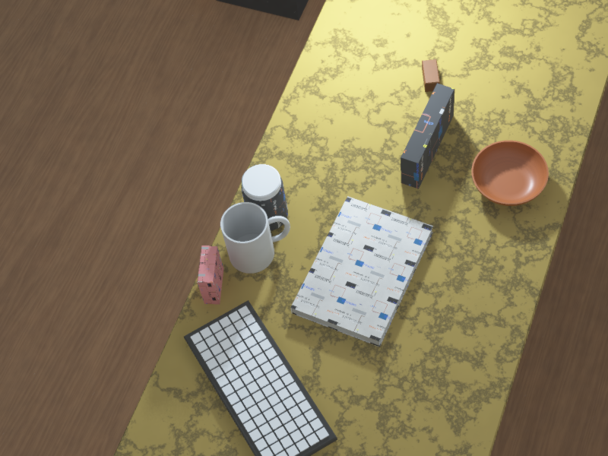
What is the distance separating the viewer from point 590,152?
3142 mm

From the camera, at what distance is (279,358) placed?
6.764 feet

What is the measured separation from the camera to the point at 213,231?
311.6cm

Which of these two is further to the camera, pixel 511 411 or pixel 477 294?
pixel 511 411

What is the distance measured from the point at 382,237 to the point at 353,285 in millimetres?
109

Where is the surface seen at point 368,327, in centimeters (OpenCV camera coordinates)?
(11.0, 17.0, 207.1)

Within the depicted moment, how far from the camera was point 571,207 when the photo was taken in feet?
10.055

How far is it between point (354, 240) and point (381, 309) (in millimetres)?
146

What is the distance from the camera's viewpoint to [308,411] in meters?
2.009

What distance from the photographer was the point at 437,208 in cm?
220.5

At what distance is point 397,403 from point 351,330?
147 millimetres

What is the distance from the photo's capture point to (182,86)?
3361 millimetres

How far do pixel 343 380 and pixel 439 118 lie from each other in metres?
0.513

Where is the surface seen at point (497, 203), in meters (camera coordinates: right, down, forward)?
(0.346, -0.044, 2.163)

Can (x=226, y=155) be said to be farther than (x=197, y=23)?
No

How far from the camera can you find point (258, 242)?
2087 millimetres

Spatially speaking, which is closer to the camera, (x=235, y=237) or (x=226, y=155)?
(x=235, y=237)
